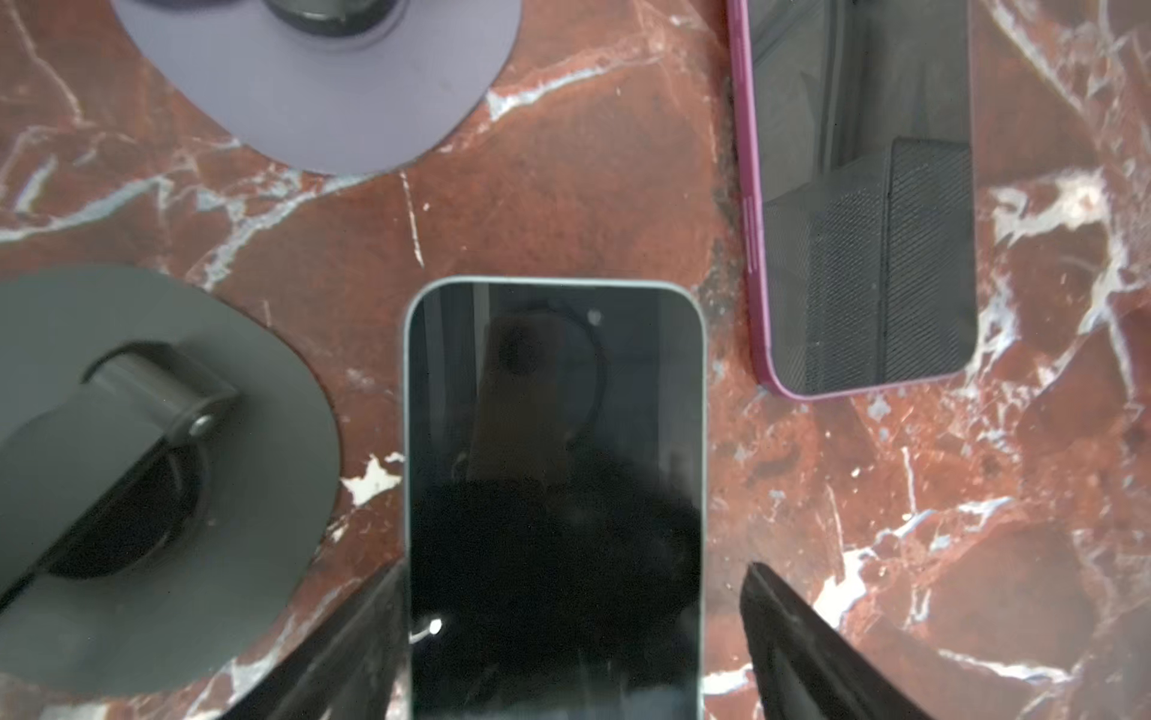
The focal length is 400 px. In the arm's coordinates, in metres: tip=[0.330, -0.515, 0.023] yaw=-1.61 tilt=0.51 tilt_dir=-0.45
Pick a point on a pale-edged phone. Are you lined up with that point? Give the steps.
Pale-edged phone: at (555, 498)
Spot straight below the gripper: (571, 582)
Gap right in the picture ~ -0.004 m
Gap up in the picture ~ 0.019 m
Picture right, in the arm's axes = (cos(yaw), sin(yaw)) = (cos(-1.61), sin(-1.61)) = (-0.039, -0.999)
Picture up, in the arm's axes = (-sin(yaw), cos(yaw)) = (0.999, -0.039)
Move = gap right * picture right + gap up * picture up = -0.004 * (-0.039, -0.999) + 0.019 * (0.999, -0.039) = (0.019, 0.003) m
Target = tip + move = (0.330, -0.515) + (0.019, 0.003) = (0.349, -0.512) m
Length of the move = sqrt(0.019**2 + 0.003**2) = 0.019 m
Lined up (within 0.02 m)? 0.019 < 0.02, so yes
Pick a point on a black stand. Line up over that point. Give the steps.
Black stand: at (156, 467)
Spot straight below the gripper: (571, 582)
Gap right in the picture ~ -0.084 m
Gap up in the picture ~ 0.031 m
Picture right, in the arm's axes = (cos(yaw), sin(yaw)) = (cos(-1.61), sin(-1.61)) = (-0.039, -0.999)
Picture up, in the arm's axes = (-sin(yaw), cos(yaw)) = (0.999, -0.039)
Move = gap right * picture right + gap up * picture up = -0.084 * (-0.039, -0.999) + 0.031 * (0.999, -0.039) = (0.034, 0.083) m
Target = tip + move = (0.330, -0.515) + (0.034, 0.083) = (0.364, -0.432) m
Length of the move = sqrt(0.034**2 + 0.083**2) = 0.090 m
Already lined up (within 0.02 m)? 0.090 >= 0.02, so no
